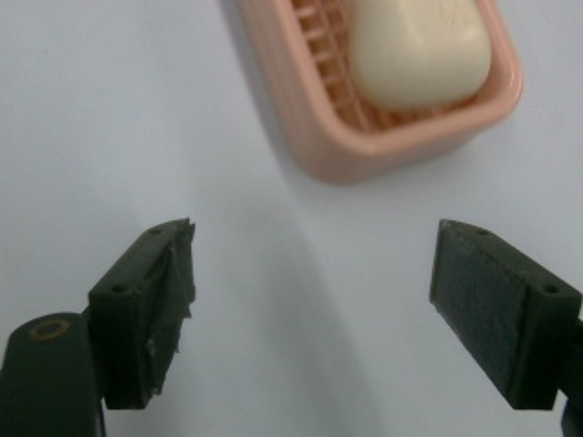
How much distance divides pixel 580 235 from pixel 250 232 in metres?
0.15

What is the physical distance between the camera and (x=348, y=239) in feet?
0.52

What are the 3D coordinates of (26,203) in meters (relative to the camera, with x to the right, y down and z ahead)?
(-0.094, -0.005, 0.135)

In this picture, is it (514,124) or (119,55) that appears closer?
(119,55)

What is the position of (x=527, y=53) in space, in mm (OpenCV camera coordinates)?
(110, -77, 188)

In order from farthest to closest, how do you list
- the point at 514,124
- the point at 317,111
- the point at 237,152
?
the point at 514,124
the point at 237,152
the point at 317,111

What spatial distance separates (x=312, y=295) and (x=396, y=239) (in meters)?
0.04

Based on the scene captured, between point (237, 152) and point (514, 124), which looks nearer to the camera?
point (237, 152)

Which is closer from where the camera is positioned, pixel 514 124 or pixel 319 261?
pixel 319 261

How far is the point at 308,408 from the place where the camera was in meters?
0.14

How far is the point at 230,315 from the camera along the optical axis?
144 mm

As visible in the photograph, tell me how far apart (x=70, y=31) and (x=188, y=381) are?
138 millimetres

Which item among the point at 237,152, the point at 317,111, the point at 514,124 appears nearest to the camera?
the point at 317,111

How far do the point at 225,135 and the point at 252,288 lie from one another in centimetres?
6.0

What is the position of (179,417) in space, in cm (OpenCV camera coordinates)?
(-3.9, 7.0, 13.6)

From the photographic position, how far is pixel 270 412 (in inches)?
5.60

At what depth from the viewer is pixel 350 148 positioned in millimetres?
132

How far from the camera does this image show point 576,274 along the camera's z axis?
0.18m

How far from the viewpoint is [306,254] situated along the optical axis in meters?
0.15

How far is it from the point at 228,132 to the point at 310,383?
10.0 cm

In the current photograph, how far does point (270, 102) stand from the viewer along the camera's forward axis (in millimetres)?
159

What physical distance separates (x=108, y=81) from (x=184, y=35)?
35 millimetres

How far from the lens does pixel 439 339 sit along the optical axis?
16.0 cm
